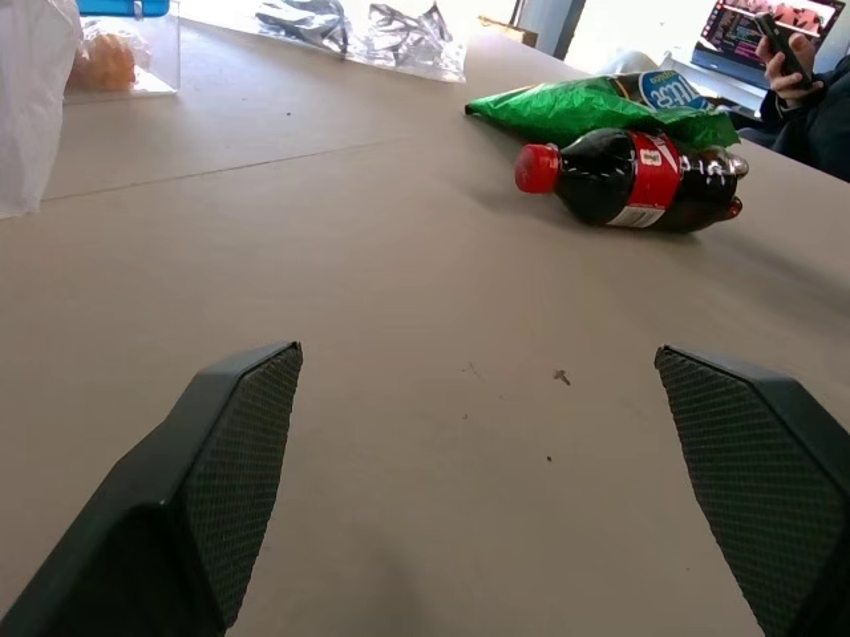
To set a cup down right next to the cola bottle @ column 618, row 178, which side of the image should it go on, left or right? right
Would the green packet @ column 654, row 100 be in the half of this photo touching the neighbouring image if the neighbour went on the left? no
